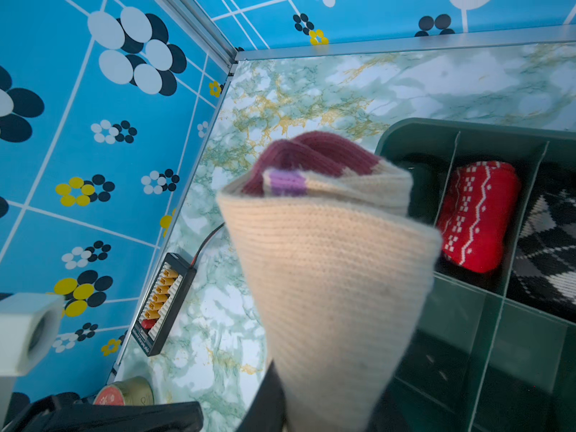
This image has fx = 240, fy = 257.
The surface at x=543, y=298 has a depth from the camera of 0.16 meters.
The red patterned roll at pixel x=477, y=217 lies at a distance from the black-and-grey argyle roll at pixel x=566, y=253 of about 0.06 meters.
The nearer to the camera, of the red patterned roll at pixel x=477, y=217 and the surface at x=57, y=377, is the red patterned roll at pixel x=477, y=217.
